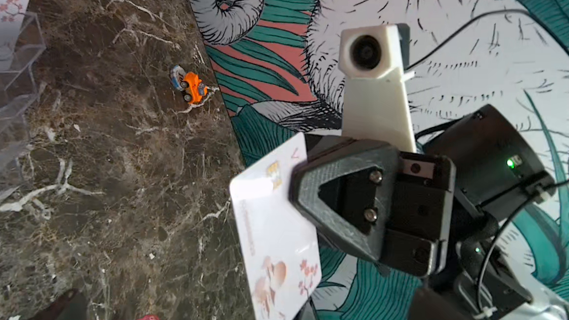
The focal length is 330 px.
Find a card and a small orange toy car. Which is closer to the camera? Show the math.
Card: pixel (274, 232), depth ≈ 15.4 cm
Small orange toy car: pixel (186, 83), depth ≈ 53.1 cm
Compare the depths: 15.4 < 53.1
Closer to the camera: card
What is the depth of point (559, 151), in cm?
54.9
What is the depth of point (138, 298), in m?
0.343
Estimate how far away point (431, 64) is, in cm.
60.3
